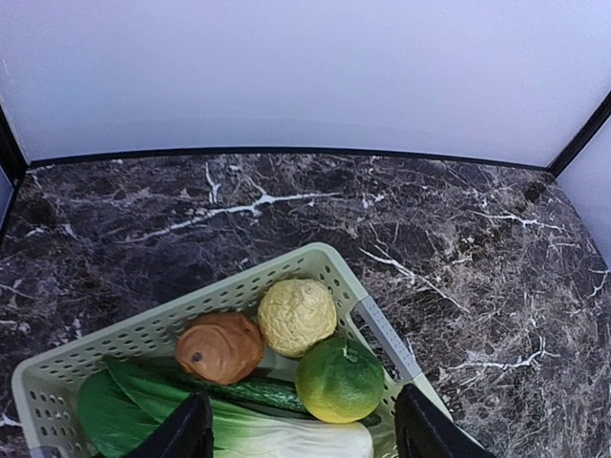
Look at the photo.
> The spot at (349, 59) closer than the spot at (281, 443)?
nope
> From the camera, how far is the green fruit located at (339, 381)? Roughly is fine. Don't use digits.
nine inches
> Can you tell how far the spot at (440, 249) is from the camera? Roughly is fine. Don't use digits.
seventeen inches
